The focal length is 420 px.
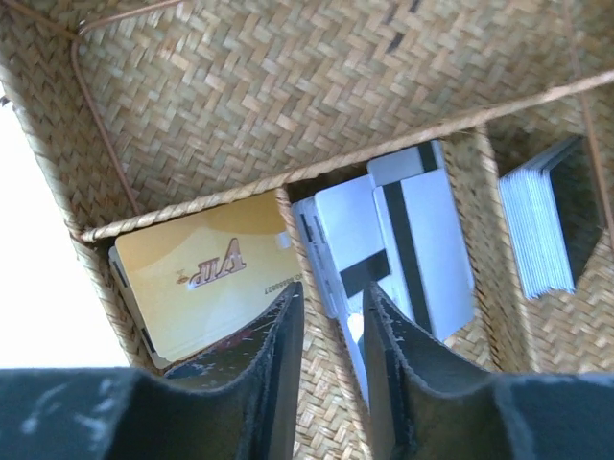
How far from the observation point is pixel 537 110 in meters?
0.21

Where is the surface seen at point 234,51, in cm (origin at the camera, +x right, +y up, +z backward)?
(-3.6, 9.1, -21.4)

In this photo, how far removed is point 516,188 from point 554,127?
0.08 m

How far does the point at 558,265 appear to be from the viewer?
16.6 centimetres

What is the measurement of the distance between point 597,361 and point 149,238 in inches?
10.31

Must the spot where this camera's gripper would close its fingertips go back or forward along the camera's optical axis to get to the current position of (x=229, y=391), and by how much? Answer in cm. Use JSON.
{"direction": "back", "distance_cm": 9.1}

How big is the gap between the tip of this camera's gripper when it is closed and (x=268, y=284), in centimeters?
6.2

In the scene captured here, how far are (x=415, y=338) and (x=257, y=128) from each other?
15.9cm

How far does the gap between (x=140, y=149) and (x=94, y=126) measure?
0.079 feet

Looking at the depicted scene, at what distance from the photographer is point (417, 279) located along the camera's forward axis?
0.633 feet

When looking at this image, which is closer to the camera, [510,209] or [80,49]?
[510,209]

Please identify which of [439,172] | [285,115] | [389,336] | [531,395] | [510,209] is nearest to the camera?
[531,395]

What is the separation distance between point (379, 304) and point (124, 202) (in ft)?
0.53

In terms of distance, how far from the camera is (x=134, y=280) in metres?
0.19

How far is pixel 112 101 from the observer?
22.0cm

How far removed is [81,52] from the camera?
216 mm

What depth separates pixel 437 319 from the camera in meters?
0.20

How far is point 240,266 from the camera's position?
200 millimetres

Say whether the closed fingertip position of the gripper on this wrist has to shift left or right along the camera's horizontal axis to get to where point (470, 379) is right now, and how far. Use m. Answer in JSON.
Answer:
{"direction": "right", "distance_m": 0.017}

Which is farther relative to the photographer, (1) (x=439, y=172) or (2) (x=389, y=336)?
(1) (x=439, y=172)

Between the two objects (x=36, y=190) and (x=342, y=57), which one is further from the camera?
(x=36, y=190)

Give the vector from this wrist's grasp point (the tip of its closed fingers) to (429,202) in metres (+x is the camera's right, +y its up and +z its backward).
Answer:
(0.049, 0.035, -0.046)

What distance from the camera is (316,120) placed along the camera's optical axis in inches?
8.59

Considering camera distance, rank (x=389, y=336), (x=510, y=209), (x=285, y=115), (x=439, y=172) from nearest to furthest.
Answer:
(x=389, y=336) < (x=510, y=209) < (x=439, y=172) < (x=285, y=115)

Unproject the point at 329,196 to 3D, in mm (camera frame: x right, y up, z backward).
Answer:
(10, 14, -173)

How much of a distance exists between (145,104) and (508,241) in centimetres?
19.0

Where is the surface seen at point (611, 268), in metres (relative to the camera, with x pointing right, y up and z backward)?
(0.175, -0.022, -0.221)
